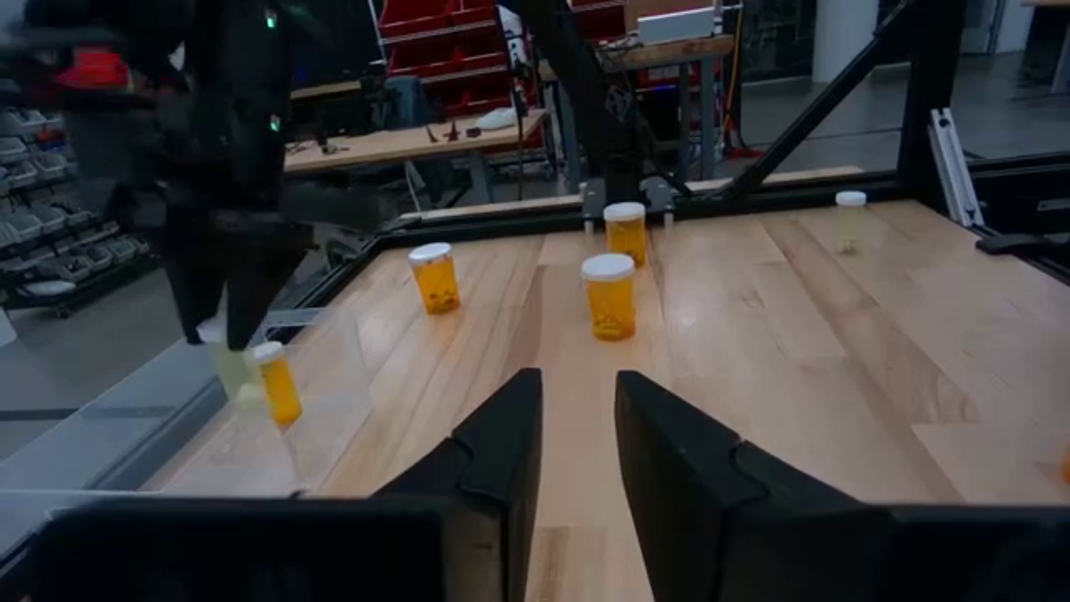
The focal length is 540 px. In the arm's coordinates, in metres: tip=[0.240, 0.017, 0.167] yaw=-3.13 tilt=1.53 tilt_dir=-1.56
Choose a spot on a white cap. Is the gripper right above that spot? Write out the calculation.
White cap: pixel (611, 266)
Going straight down, the gripper lands: below the picture
Error right in the picture ≈ 0.039 m
Error up in the picture ≈ 0.345 m
Picture right, in the arm's axes = (cos(yaw), sin(yaw)) = (cos(-3.13), sin(-3.13)) = (-1.000, -0.012)
Picture up, in the arm's axes = (-sin(yaw), cos(yaw)) = (0.012, -1.000)
Move = error right * picture right + error up * picture up = 0.039 * (-1.000, -0.012) + 0.345 * (0.012, -1.000) = (-0.035, -0.345) m
New position = tip + move = (0.240, 0.017) + (-0.035, -0.345) = (0.205, -0.328) m
Length of the move = sqrt((-0.035)^2 + (-0.345)^2) = 0.347 m
Lined up (within 0.02 m)? 0.347 >= 0.02, so no
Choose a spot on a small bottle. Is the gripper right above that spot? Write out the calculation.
Small bottle: pixel (270, 352)
Going straight down, the gripper lands: below the picture
Error right in the picture ≈ -0.227 m
Error up in the picture ≈ 0.267 m
Picture right, in the arm's axes = (cos(yaw), sin(yaw)) = (cos(-3.13), sin(-3.13)) = (-1.000, -0.012)
Picture up, in the arm's axes = (-sin(yaw), cos(yaw)) = (0.012, -1.000)
Move = error right * picture right + error up * picture up = -0.227 * (-1.000, -0.012) + 0.267 * (0.012, -1.000) = (0.230, -0.264) m
New position = tip + move = (0.240, 0.017) + (0.230, -0.264) = (0.470, -0.247) m
Length of the move = sqrt(0.230^2 + (-0.264)^2) = 0.350 m
Lined up (within 0.02 m)? 0.350 >= 0.02, so no
